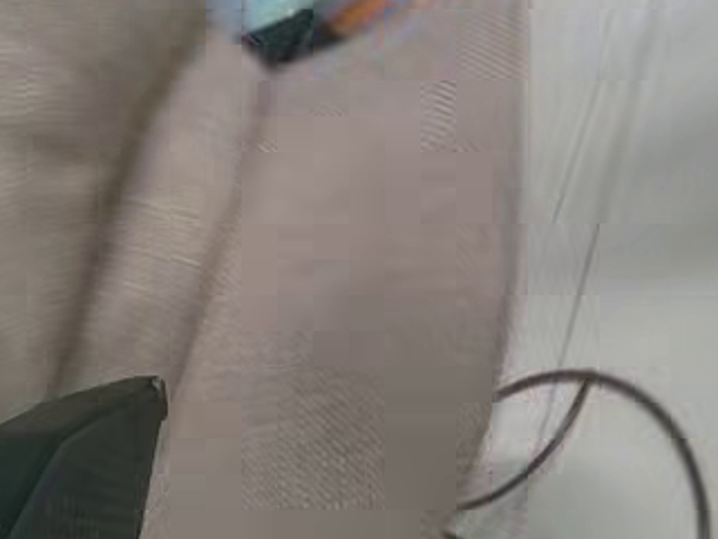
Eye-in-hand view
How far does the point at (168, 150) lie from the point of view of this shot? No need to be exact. Approximately 7 in.
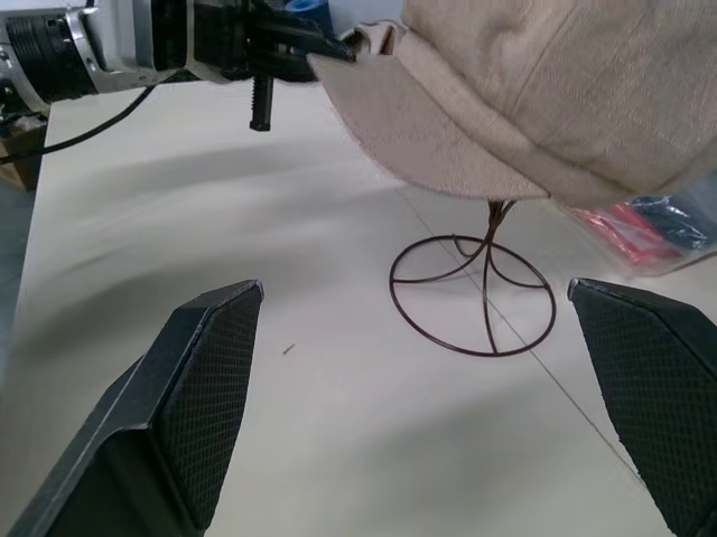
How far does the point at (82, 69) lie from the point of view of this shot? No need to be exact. Approximately 11 in.
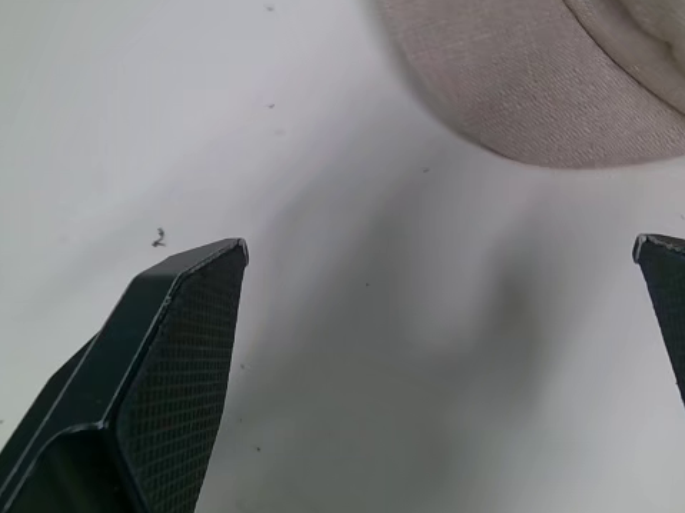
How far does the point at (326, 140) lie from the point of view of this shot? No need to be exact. Approximately 7 in.
